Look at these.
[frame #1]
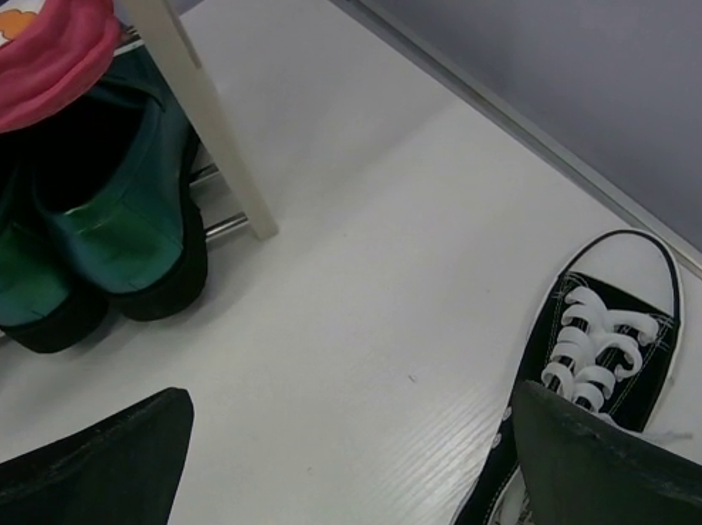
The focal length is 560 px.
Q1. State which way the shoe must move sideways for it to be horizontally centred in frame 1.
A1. right

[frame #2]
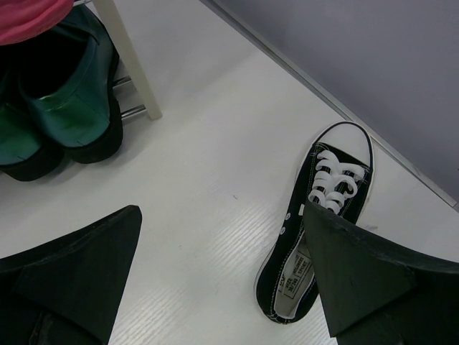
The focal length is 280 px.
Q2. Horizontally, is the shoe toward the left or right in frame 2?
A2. left

